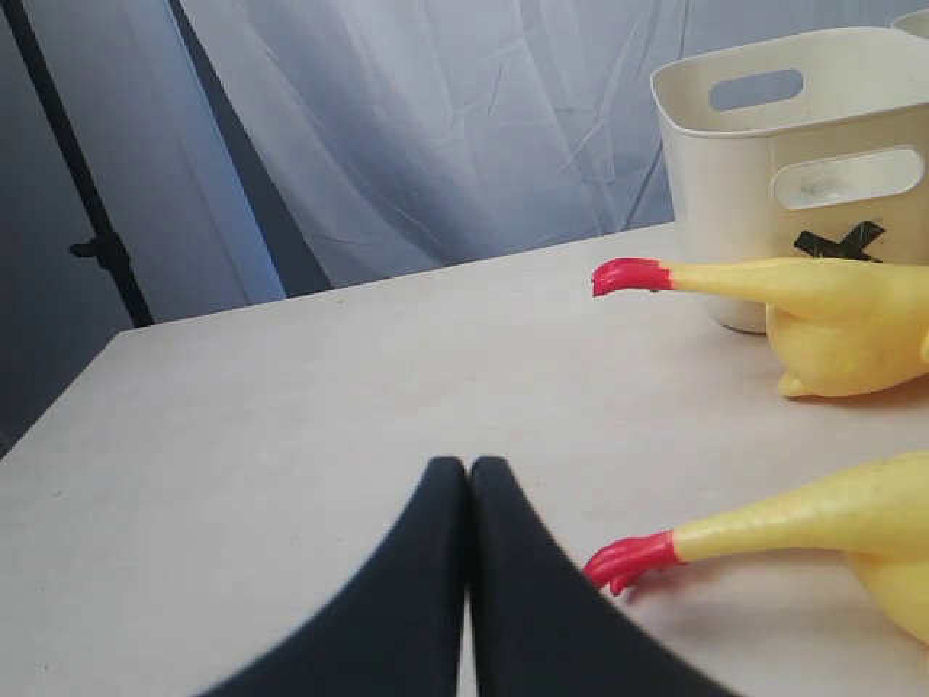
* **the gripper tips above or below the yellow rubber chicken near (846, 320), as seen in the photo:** below
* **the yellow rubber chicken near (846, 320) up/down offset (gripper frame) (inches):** 2.5 down
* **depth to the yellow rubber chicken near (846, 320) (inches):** 15.0
